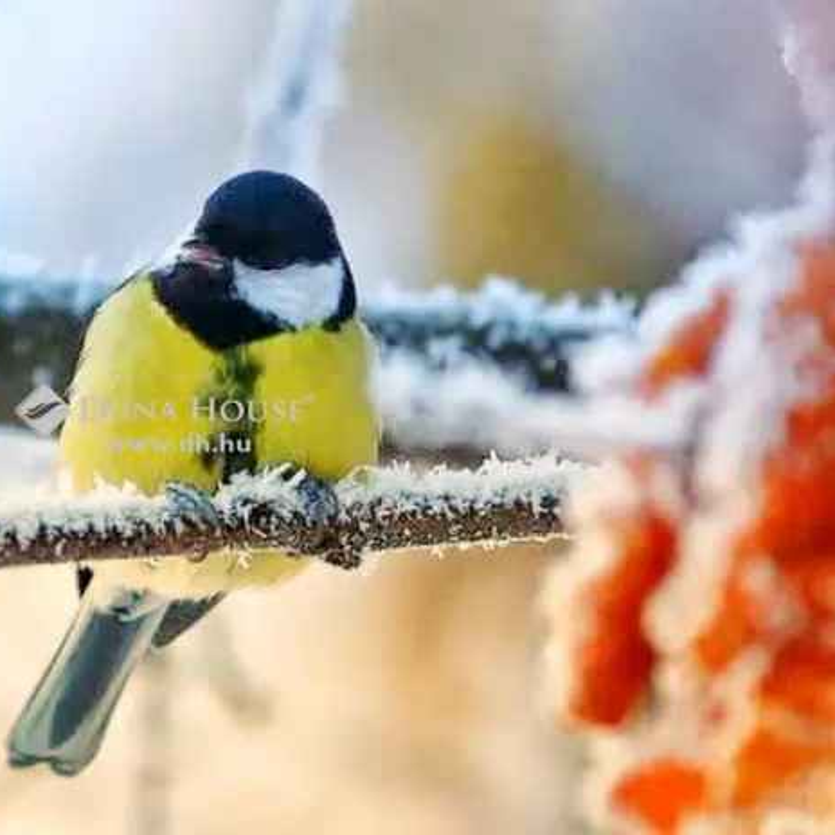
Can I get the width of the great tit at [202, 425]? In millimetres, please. About 56 mm
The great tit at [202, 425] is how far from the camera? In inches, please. About 22.0 in
